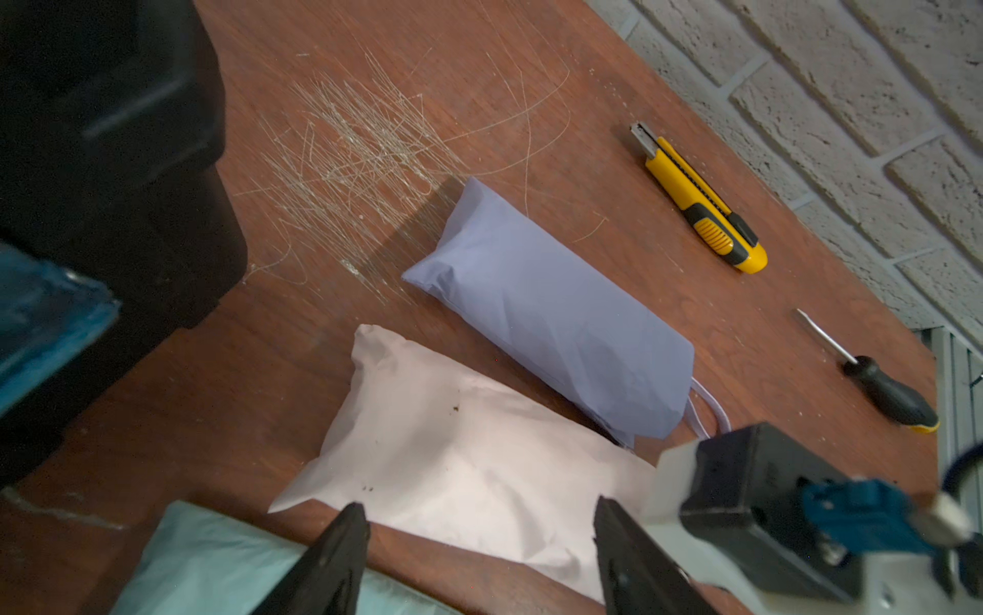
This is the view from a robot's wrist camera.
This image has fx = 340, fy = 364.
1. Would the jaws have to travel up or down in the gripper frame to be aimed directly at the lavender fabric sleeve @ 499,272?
up
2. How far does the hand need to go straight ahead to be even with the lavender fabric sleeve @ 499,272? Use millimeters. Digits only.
111
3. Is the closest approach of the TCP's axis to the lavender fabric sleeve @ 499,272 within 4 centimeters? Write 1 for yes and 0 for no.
1
